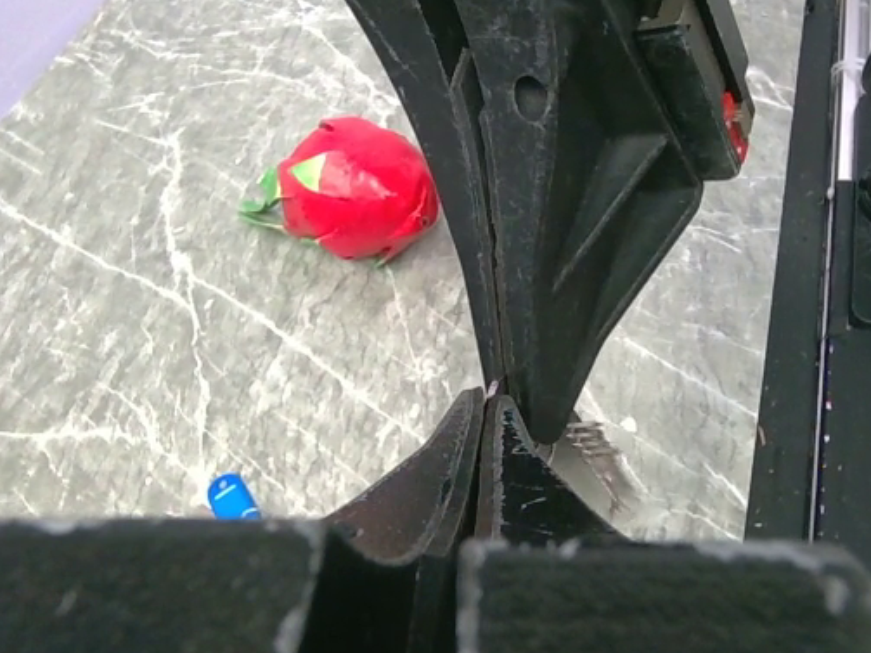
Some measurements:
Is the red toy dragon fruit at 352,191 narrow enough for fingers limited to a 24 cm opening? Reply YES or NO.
YES
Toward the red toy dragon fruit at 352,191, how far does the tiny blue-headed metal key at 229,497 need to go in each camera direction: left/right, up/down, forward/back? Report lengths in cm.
7.4 right, 18.7 up and 0.5 forward
